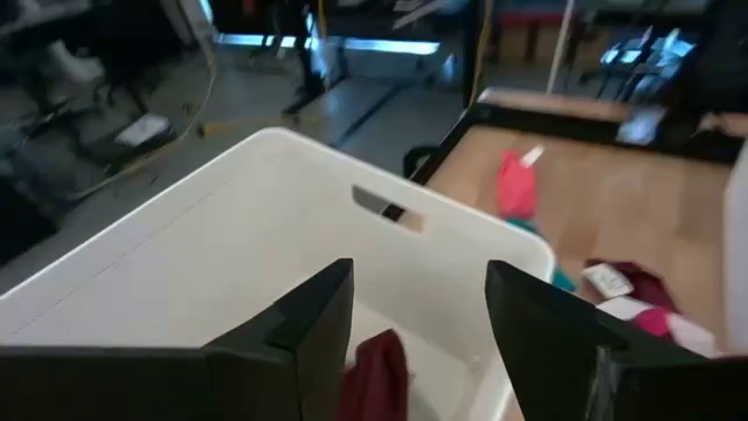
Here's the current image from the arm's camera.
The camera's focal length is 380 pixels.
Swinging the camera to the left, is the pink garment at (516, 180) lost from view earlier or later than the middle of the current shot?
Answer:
earlier
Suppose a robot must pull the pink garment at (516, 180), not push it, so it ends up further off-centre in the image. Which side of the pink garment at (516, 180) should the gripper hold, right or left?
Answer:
right
